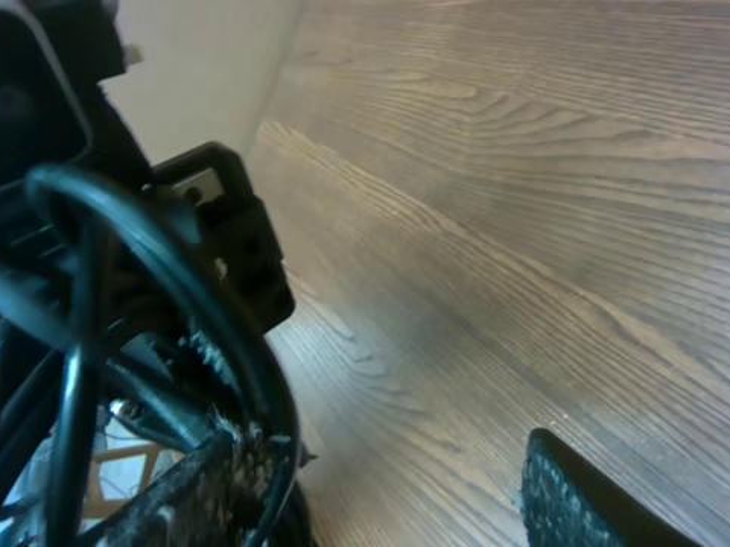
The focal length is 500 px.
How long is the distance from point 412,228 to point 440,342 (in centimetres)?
12.5

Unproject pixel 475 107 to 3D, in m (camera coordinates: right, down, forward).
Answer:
(0.107, -0.161, 0.469)

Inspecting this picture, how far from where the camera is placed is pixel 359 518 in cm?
48.0

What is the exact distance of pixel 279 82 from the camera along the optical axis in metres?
0.832

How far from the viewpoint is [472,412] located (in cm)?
40.3

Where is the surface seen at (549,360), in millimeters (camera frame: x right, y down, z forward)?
(138, 65, 358)

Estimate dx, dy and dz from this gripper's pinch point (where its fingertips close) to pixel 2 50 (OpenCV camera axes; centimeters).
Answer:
(-8.2, -8.1, 1.3)

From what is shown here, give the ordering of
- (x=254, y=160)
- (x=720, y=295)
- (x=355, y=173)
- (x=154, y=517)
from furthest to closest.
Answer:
(x=254, y=160)
(x=355, y=173)
(x=720, y=295)
(x=154, y=517)

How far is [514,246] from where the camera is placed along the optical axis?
1.321 feet

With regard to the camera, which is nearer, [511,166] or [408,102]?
[511,166]

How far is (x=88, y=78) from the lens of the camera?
0.125 metres

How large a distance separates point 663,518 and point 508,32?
0.414 m

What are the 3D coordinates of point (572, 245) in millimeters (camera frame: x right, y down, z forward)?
(157, -21, 362)

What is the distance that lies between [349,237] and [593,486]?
52.7cm

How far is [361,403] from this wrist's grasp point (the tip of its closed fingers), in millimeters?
428

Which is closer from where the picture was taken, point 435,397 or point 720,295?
point 720,295

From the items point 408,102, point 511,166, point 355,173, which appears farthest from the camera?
point 355,173

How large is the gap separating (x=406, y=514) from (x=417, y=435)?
0.069 m

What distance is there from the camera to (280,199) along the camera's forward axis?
738 mm

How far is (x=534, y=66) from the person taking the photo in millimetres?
423

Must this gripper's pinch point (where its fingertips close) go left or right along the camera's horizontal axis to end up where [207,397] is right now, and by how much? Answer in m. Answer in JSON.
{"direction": "left", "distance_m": 0.040}

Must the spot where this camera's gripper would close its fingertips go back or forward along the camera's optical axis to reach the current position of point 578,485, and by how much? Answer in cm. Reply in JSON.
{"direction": "back", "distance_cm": 2.6}

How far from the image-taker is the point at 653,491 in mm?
289

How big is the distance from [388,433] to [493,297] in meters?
0.170

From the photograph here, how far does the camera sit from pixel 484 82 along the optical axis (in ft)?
1.530

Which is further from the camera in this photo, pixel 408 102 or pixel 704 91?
pixel 408 102

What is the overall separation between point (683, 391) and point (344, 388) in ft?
1.094
